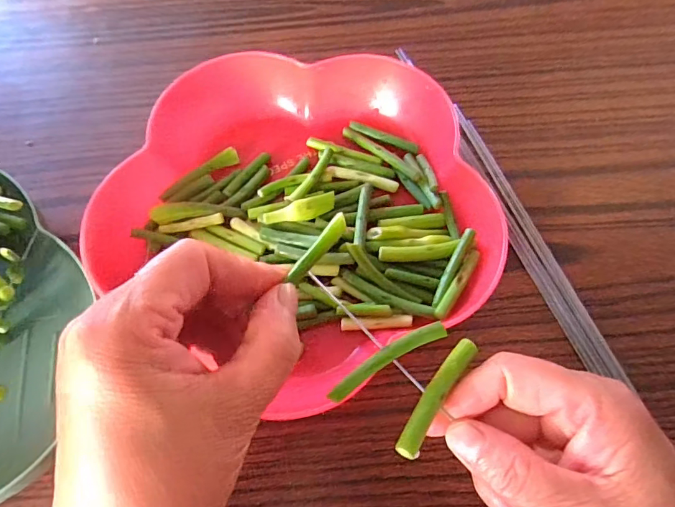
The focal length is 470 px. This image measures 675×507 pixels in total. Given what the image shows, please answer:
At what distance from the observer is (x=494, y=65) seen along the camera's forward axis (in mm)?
327

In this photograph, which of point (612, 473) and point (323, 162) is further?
point (323, 162)

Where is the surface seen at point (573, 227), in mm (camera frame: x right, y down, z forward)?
(139, -15, 275)

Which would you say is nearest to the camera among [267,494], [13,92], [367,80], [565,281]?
[267,494]

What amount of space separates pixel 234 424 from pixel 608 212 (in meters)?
0.247

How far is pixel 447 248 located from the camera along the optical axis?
245 mm

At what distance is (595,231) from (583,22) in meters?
0.169

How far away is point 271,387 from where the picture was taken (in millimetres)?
153

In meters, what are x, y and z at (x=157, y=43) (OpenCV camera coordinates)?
(-0.135, -0.157, 0.348)

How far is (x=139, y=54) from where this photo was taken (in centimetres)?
34.4

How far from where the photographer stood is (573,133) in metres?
0.304

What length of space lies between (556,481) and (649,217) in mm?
187

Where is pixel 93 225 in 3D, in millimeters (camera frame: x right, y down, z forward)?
(-127, -14, 243)

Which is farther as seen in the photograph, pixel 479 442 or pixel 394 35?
pixel 394 35

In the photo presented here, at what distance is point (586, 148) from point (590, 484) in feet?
0.702

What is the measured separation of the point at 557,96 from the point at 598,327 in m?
0.159

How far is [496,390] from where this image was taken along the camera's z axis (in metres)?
0.179

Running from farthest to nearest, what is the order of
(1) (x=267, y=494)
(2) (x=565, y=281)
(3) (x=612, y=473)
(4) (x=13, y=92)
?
(4) (x=13, y=92) → (2) (x=565, y=281) → (1) (x=267, y=494) → (3) (x=612, y=473)

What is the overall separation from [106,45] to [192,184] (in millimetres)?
155

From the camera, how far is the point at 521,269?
0.263m

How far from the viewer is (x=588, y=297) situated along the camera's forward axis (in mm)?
255

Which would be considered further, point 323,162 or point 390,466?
point 323,162

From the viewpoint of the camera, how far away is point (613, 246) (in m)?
0.268
